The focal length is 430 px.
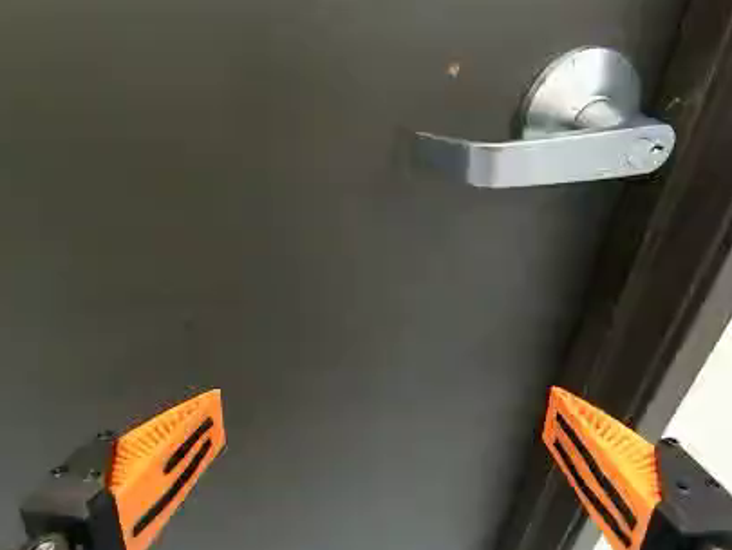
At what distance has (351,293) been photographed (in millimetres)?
326

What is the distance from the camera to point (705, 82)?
27.1 cm

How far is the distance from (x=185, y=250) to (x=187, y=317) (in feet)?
0.171

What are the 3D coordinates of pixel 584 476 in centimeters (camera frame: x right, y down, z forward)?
(7.6, 7.0, 14.5)

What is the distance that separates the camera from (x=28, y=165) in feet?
0.774

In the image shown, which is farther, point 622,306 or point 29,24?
point 622,306

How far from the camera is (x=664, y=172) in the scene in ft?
0.996

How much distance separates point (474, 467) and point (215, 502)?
28.5 centimetres

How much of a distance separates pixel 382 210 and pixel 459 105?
0.268 ft

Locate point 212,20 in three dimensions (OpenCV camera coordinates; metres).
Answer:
(-0.077, -0.128, 0.226)

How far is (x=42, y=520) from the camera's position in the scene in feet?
0.340

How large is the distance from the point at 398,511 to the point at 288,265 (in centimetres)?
36.2

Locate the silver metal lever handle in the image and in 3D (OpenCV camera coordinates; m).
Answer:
(550,156), at (0.097, -0.062, 0.230)

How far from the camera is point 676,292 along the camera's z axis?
0.312 metres

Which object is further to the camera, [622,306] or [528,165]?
[622,306]

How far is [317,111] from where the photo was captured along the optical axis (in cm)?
25.8

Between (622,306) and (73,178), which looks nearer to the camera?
(73,178)

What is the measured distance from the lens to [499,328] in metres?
0.383
